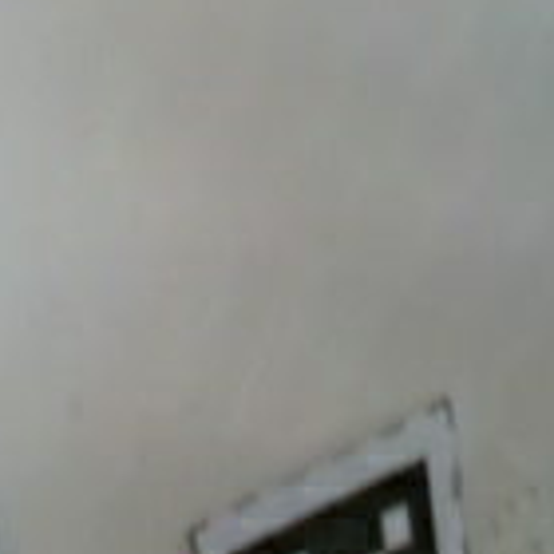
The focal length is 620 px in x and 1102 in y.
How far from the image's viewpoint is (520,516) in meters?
0.06

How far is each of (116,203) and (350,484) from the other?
0.03 m

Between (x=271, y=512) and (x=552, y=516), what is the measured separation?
0.094 feet

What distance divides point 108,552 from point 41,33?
0.03 m

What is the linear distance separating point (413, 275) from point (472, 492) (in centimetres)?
1.5

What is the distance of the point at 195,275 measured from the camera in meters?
0.05

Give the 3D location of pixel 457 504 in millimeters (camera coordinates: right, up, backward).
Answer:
(18, -13, -60)

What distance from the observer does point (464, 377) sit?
0.06 meters

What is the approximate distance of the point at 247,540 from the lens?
0.06 metres

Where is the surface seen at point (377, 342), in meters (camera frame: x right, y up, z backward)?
(0.009, -0.003, -0.057)

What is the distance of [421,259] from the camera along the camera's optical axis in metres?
0.06

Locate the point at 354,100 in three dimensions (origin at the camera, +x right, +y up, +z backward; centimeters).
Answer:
(0.6, 0.8, -5.2)

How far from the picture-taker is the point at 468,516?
0.06 metres

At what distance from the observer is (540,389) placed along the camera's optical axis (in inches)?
2.31

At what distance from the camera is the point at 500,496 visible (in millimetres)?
61

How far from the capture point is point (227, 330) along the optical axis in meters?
0.06

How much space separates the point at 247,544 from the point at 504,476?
1.01 inches

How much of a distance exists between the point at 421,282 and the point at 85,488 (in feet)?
0.10
